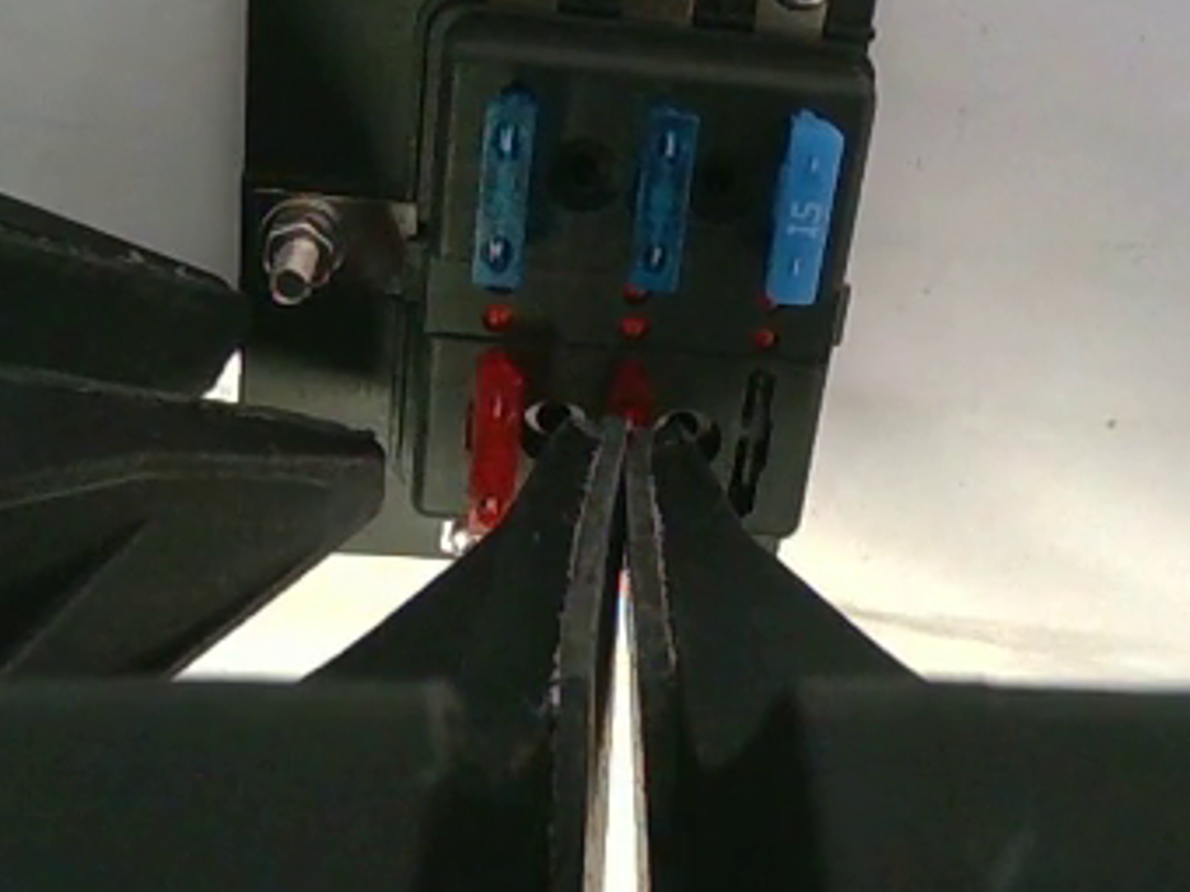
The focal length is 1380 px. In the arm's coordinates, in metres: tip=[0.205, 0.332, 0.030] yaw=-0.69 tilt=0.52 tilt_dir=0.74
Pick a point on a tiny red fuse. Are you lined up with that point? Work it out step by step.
Tiny red fuse: at (502, 390)
Where the gripper would land: (587, 361)
Gap right in the image ~ -0.010 m
Gap up in the image ~ 0.007 m, after correcting for the viewing angle (in raw pixels, the point is below the landing spot)
Image right, in the arm's axes = (cos(yaw), sin(yaw)) = (cos(-0.69), sin(-0.69)) = (0.771, -0.637)
Image up, in the arm's axes = (-sin(yaw), cos(yaw)) = (0.637, 0.771)
Move = gap right * image right + gap up * image up = -0.010 * (0.771, -0.637) + 0.007 * (0.637, 0.771) = (-0.003, 0.012) m
Target = tip + move = (0.205, 0.332) + (-0.003, 0.012) = (0.202, 0.344) m
Distance to move = sqrt((-0.003)**2 + 0.012**2) = 0.012 m
Lined up (within 0.02 m)? 0.012 < 0.02, so yes
